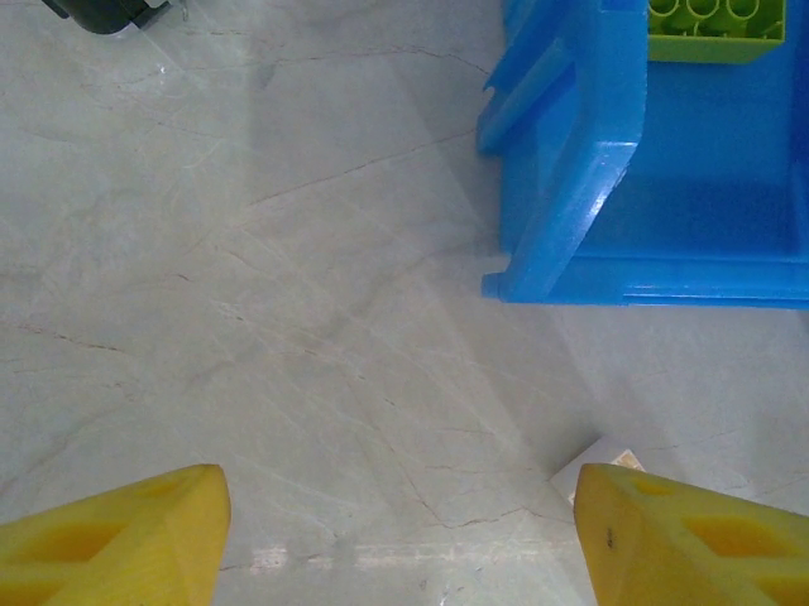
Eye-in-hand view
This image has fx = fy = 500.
Is the lime green lego positioned less than 12 cm from the arm's fingertips?
No.
